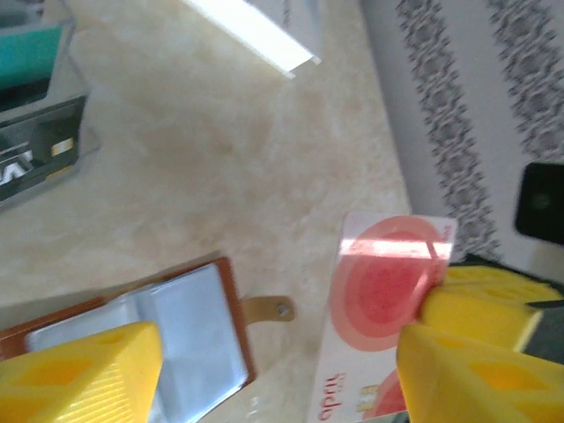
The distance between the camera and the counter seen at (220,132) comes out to 12 in.
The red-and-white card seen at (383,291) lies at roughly 5 in from the camera.
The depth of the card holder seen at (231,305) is 11 in.
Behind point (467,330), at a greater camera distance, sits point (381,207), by 15 in.
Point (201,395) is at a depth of 9 in.
